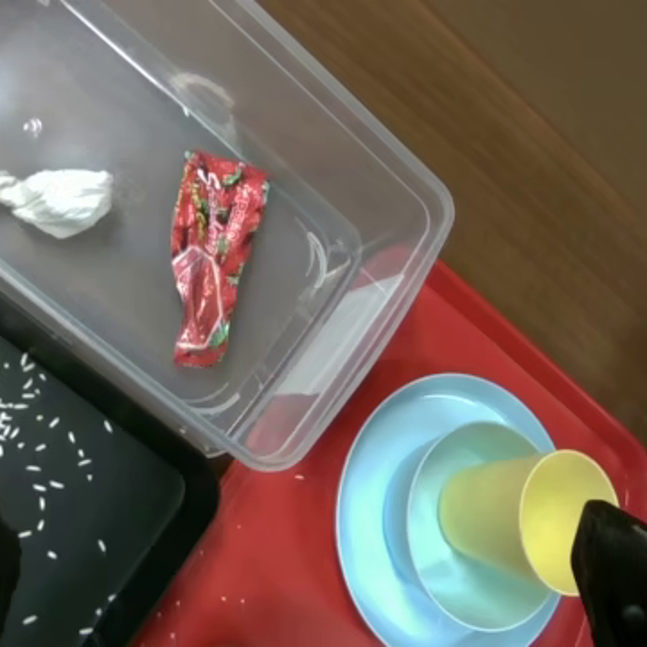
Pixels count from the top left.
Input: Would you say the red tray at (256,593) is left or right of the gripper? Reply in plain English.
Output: To grasp the red tray at (256,593), the jaws have to slide left.
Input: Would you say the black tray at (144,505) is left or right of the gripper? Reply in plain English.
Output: To grasp the black tray at (144,505), the jaws have to slide left.
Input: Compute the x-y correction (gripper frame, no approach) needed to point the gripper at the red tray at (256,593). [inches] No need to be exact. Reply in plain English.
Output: To center the red tray at (256,593) on the tool axis, the gripper moves 1 inch left and 8 inches down.
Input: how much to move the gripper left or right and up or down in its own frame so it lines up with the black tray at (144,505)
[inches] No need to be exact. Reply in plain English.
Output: The in-plane displacement from the gripper axis to the black tray at (144,505) amounts to 3 inches left and 6 inches down.
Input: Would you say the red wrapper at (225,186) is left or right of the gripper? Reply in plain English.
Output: To grasp the red wrapper at (225,186), the jaws have to slide left.
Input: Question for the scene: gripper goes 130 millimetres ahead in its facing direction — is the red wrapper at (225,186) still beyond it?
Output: Yes.
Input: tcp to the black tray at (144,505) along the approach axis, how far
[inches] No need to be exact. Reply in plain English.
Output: Only counting the approach direction, the black tray at (144,505) is forward of the fingertip plane by 7 inches.
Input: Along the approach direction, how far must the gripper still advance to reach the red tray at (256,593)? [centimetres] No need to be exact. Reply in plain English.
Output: Along the tool axis, the red tray at (256,593) sits beyond the tool tip by 16 centimetres.
